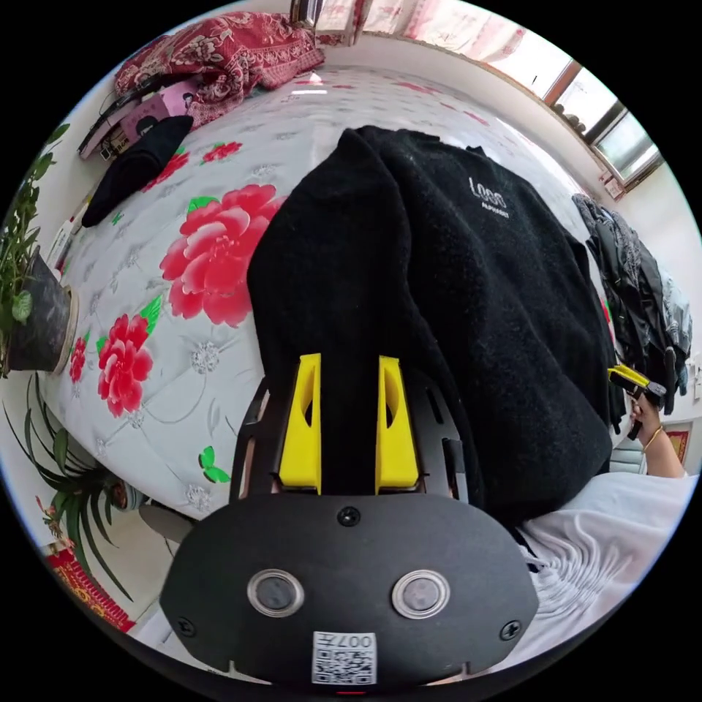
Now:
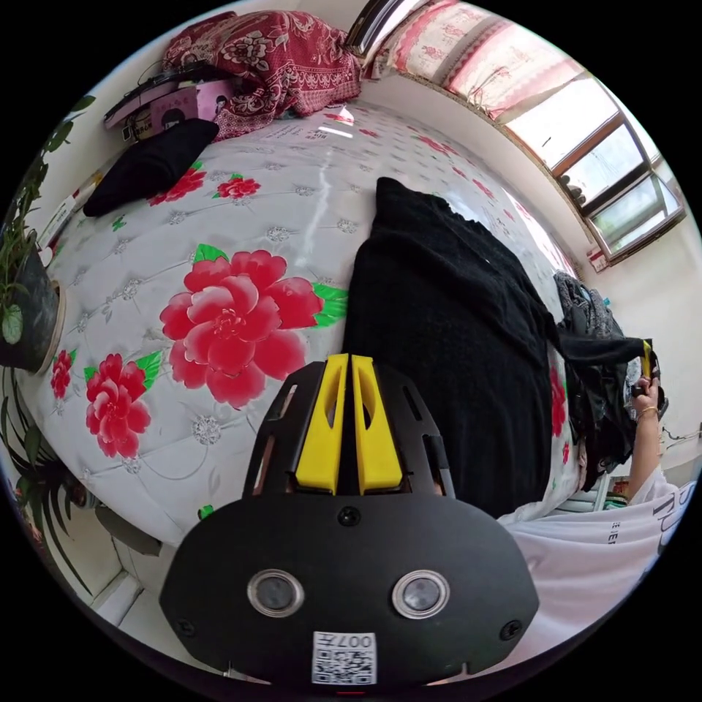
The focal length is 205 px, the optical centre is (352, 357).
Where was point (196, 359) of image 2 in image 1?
[193, 289]
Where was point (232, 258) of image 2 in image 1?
[223, 198]
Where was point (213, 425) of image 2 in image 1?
[211, 350]
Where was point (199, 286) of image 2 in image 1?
[194, 228]
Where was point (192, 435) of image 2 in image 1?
[191, 367]
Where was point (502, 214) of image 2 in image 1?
[503, 139]
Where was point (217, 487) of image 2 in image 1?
[217, 422]
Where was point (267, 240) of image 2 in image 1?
[254, 177]
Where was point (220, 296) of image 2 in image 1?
[213, 229]
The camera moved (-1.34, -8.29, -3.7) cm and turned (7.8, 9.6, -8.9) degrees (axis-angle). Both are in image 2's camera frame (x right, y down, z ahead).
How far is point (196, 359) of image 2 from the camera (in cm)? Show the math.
In image 1: (193, 289)
Lens distortion: too large to triangulate
Estimated depth ≈ 19.7 cm
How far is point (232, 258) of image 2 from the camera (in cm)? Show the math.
In image 1: (223, 198)
Lens distortion: too large to triangulate
Estimated depth ≈ 23.6 cm
